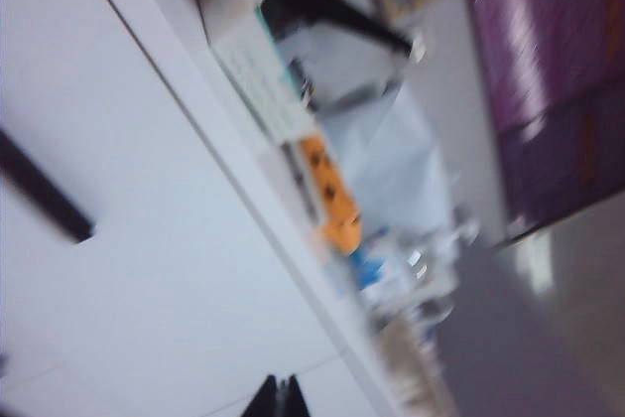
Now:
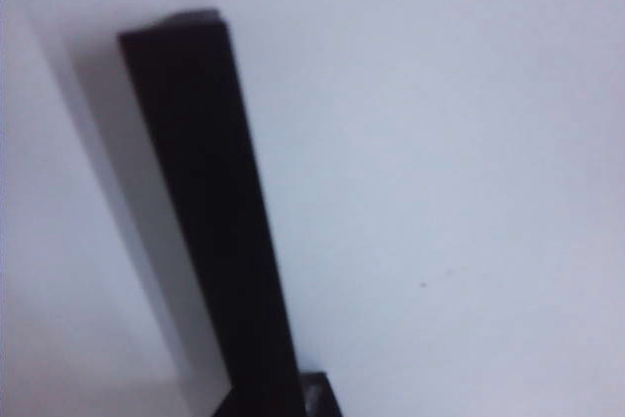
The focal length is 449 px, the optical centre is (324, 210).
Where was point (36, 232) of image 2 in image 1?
out of view
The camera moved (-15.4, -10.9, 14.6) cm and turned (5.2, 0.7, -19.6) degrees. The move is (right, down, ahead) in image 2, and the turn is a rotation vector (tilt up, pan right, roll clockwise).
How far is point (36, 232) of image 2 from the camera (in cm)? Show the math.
In image 1: out of view, so can't triangulate
Depth by eye: about 8.9 cm
